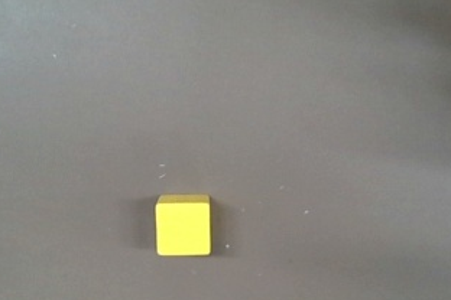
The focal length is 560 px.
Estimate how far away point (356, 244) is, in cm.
56.5
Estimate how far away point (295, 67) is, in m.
0.542
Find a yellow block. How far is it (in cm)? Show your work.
Location: (182, 225)
Edges: (183, 195), (183, 256)
Apparent size = 256 − 195 = 61 px
True size ≈ 5.7 cm
Distance from the camera = focal length × true size / apparent size = 560 × 5.7 / 61 = 52.3 cm
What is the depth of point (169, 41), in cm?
54.3
